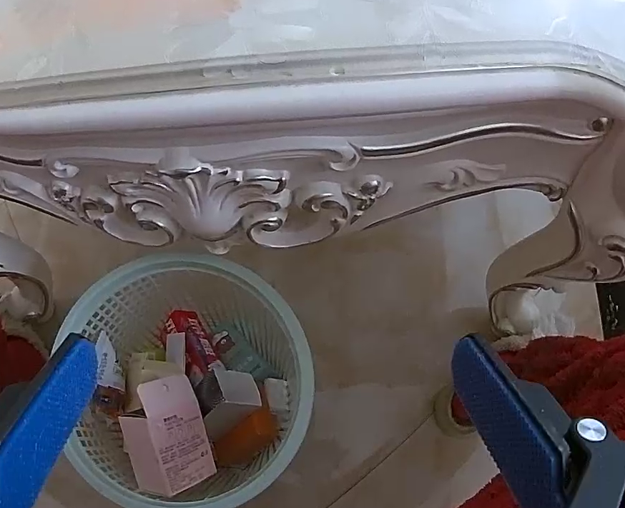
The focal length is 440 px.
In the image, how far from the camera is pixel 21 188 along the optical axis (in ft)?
0.895

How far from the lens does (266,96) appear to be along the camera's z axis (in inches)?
7.83

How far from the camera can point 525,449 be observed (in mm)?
75

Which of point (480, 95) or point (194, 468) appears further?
point (194, 468)

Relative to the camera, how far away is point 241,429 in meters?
0.429

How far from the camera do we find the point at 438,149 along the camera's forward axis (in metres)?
0.248

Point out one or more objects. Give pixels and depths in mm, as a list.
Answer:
- basket [302,389]: 406 mm
- pink box [170,436]: 370 mm
- table [270,89]: 199 mm

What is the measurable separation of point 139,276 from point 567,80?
449 millimetres

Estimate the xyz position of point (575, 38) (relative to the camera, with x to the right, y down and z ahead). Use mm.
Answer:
(182, -138, 230)

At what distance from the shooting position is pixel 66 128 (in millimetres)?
207

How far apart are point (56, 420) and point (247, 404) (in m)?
0.366

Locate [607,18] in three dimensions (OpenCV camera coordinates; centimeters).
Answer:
(23.0, -16.9, 24.0)

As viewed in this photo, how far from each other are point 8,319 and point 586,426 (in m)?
0.704

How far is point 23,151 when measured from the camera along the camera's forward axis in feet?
0.756

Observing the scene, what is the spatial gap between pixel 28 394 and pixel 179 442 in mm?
343

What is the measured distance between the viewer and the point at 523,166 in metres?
0.278

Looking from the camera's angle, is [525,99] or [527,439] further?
[525,99]

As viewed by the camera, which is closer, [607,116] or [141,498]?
[607,116]
